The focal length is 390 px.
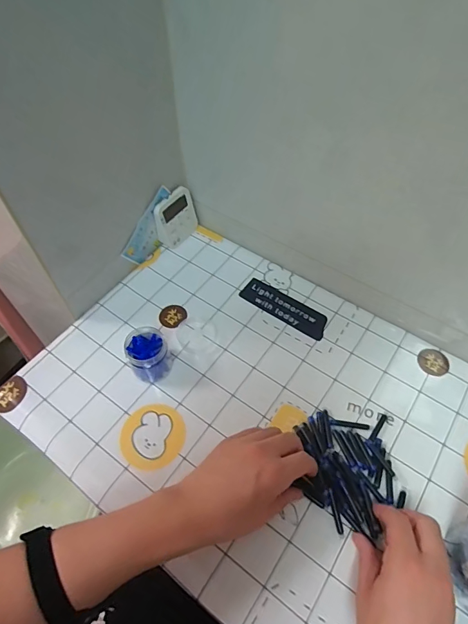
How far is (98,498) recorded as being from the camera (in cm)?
43.6

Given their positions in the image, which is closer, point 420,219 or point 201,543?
point 201,543

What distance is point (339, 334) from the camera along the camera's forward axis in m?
0.56

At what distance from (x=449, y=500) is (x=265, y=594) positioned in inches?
8.95

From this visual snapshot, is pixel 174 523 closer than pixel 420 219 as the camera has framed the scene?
Yes

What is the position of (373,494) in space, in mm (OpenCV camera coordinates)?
(154, 202, 436)

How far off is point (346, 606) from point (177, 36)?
65.4cm

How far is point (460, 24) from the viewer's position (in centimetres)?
31.4

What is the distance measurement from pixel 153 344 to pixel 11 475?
93.3cm

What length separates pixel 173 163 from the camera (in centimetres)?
61.8

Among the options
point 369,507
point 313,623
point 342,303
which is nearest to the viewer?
point 313,623

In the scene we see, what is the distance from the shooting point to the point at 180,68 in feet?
1.67

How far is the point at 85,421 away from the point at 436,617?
40.0 cm

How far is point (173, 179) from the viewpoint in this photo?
0.64m

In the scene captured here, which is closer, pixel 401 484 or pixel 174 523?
pixel 174 523

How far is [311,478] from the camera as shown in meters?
0.44

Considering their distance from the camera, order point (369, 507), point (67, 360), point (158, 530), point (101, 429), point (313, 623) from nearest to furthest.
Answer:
point (158, 530), point (313, 623), point (369, 507), point (101, 429), point (67, 360)

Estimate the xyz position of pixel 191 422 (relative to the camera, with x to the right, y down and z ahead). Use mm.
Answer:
(-53, 137, 487)

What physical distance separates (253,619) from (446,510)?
0.24 m

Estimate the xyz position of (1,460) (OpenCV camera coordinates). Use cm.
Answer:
(-65.2, 41.8, 109.9)

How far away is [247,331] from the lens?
0.56 metres

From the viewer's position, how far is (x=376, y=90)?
1.277 ft

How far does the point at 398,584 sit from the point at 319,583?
10.1 centimetres
